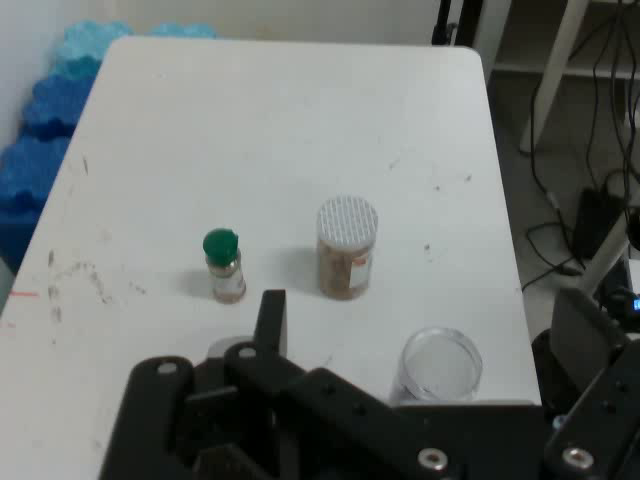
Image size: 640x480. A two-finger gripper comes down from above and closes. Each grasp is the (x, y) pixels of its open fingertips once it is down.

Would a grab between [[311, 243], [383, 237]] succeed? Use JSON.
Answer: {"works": true}

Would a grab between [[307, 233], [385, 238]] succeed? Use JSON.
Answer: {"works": true}

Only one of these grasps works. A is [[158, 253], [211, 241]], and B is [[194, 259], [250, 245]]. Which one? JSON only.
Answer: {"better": "B", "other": "finger_hits_object"}

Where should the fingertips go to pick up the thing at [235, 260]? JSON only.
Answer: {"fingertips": [[197, 264], [250, 252]]}

